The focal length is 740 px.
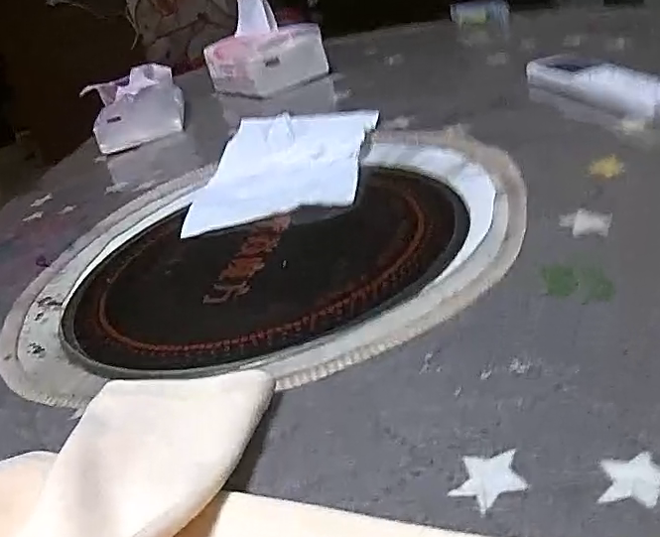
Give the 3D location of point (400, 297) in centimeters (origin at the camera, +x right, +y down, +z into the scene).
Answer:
(3.2, 1.3, 33.6)

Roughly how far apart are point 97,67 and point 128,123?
3.437m

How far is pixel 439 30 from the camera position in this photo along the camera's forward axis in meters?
0.862

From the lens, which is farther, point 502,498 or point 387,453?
point 387,453

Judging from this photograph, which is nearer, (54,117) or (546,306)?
(546,306)

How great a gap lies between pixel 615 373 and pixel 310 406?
0.376 feet

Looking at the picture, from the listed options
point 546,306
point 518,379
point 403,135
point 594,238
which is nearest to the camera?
point 518,379

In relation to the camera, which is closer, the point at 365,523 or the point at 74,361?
the point at 365,523

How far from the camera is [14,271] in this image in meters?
0.509

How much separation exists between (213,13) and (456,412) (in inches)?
162.36

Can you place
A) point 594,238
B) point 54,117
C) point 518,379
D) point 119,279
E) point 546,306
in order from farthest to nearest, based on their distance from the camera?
point 54,117
point 119,279
point 594,238
point 546,306
point 518,379

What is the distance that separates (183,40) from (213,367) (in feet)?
13.391

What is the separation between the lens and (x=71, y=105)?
3.704 m

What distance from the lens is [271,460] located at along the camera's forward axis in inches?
9.98

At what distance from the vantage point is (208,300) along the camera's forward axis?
15.21 inches

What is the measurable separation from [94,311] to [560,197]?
267 millimetres

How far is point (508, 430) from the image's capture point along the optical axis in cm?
23.8

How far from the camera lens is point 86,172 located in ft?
2.259

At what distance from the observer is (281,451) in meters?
0.257

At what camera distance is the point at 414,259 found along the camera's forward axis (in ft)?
1.202

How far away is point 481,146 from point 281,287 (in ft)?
0.613

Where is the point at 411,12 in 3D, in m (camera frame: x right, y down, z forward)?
(0.512, -1.684, 4.592)

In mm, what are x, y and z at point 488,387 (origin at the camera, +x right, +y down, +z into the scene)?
(57, 42, 260)
